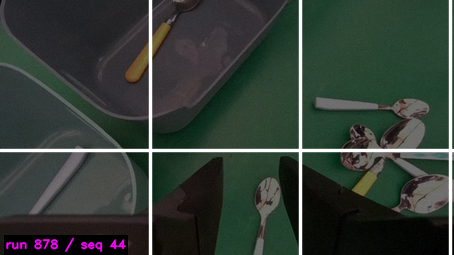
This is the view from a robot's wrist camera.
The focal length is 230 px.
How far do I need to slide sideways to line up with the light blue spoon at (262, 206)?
Right: 2.9 centimeters.
